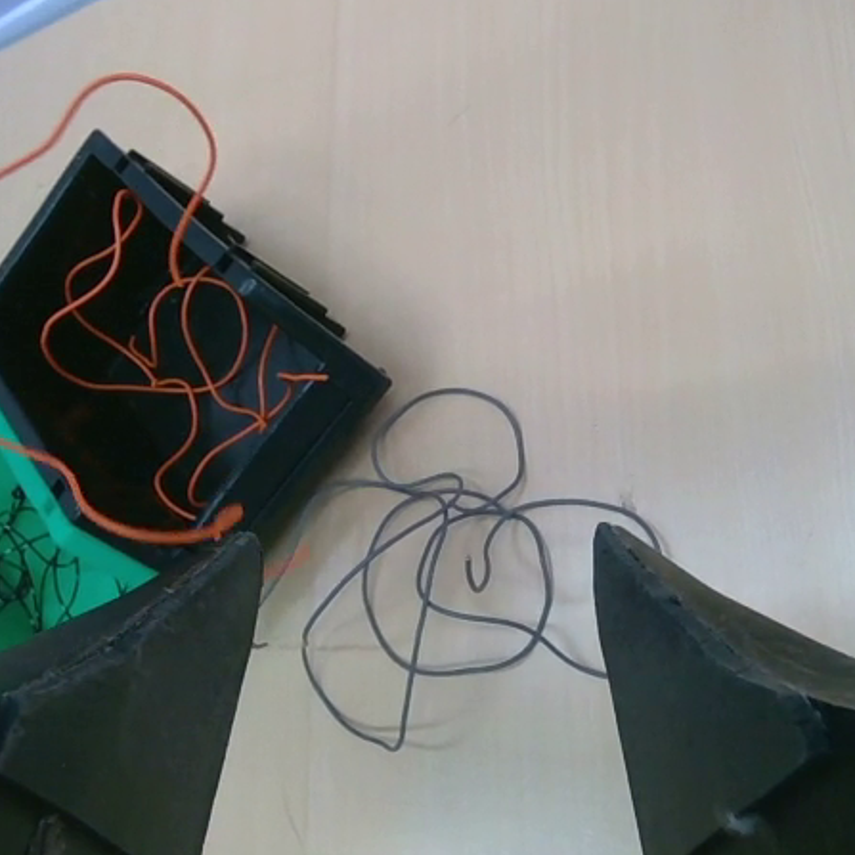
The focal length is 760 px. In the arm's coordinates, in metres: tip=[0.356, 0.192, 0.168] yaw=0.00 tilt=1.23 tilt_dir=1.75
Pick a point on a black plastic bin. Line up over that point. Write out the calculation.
Black plastic bin: pixel (113, 437)
Where the gripper would land: (622, 610)
Gap right in the picture ≈ -0.241 m
Gap up in the picture ≈ 0.095 m
Picture right, in the arm's axes = (cos(yaw), sin(yaw)) = (cos(0.00), sin(0.00)) = (1.000, 0.000)
Picture up, in the arm's axes = (-sin(yaw), cos(yaw)) = (0.000, 1.000)
Move = gap right × picture right + gap up × picture up = -0.241 × (1.000, 0.000) + 0.095 × (0.000, 1.000) = (-0.241, 0.095) m
Target = tip + move = (0.356, 0.192) + (-0.241, 0.095) = (0.115, 0.287) m
Length of the move = √((-0.241)² + 0.095²) = 0.259 m
Already lined up (within 0.02 m)? 0.259 ≥ 0.02, so no
